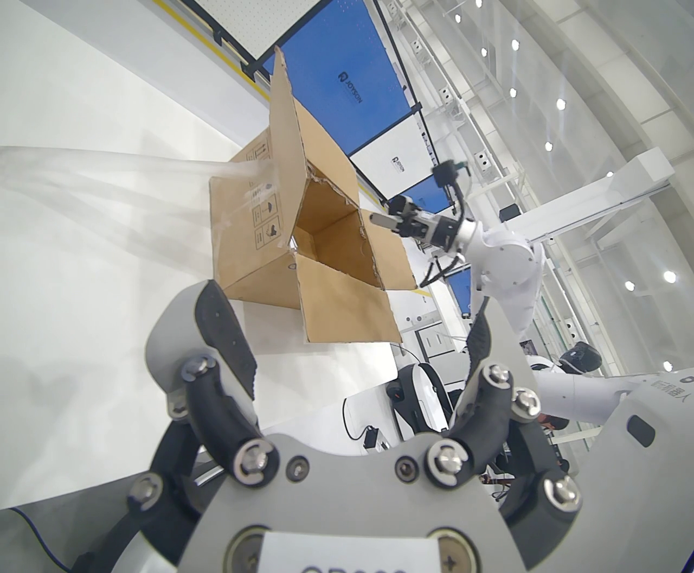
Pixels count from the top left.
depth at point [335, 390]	1.9 ft.
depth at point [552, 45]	21.5 ft.
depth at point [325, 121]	9.1 ft.
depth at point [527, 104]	25.0 ft.
